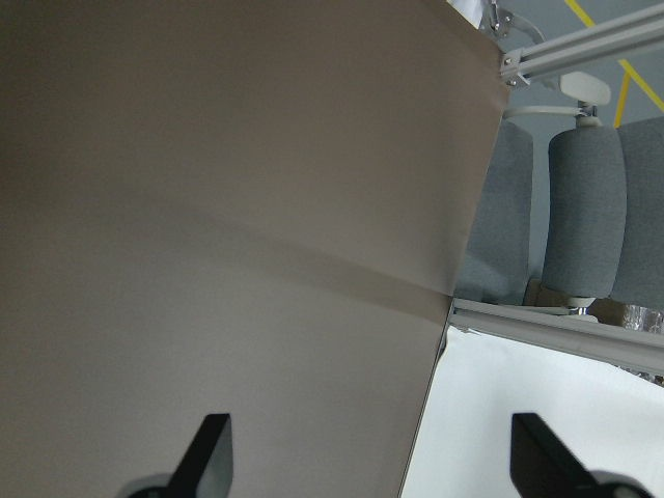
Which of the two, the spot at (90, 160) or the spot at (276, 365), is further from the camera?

The spot at (276, 365)

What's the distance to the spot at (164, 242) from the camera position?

368 mm

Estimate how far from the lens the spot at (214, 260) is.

390 mm

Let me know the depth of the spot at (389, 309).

490 mm

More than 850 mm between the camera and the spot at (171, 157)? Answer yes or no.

No

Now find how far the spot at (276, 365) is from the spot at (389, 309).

133 mm

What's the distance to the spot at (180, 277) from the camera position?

375 mm

